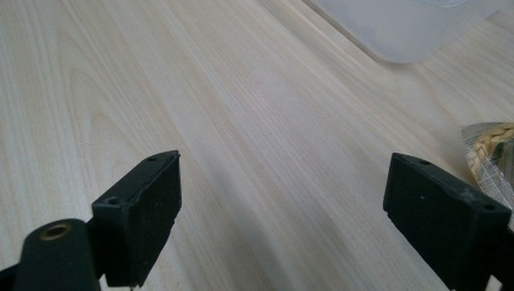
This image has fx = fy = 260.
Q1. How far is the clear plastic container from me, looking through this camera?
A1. The camera is 7.3 inches from the clear plastic container.

